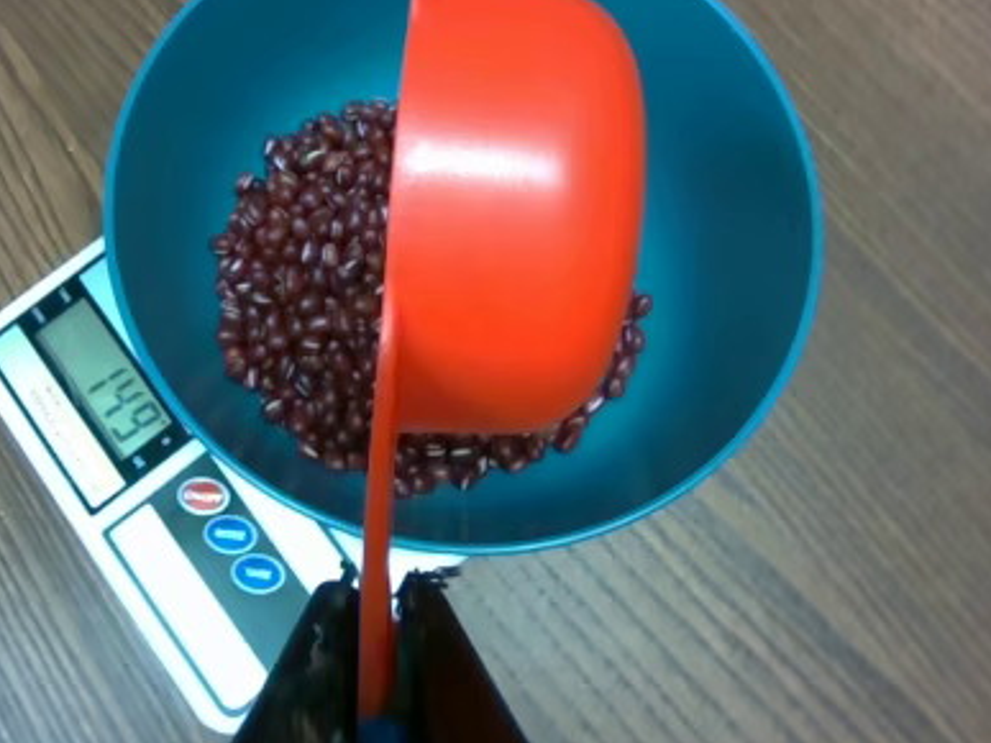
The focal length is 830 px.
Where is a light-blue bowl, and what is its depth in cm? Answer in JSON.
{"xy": [280, 47], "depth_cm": 23.6}
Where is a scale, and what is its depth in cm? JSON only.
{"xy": [211, 557], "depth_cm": 25.0}
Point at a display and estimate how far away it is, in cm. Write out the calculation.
Location: (80, 342)
Endpoints: (60, 318), (147, 442)
Size in pixels = √((147 - 60)² + (442 - 318)²) = 151 px
Physical size ≈ 5.0 cm
Distance from the camera = focal length × physical size / size in pixels = 830 × 5.0 / 151 = 27.5 cm
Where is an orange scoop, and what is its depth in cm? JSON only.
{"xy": [518, 175], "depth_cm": 10.1}
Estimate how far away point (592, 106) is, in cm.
10.6
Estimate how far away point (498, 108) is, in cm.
10.3
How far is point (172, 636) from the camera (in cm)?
24.6
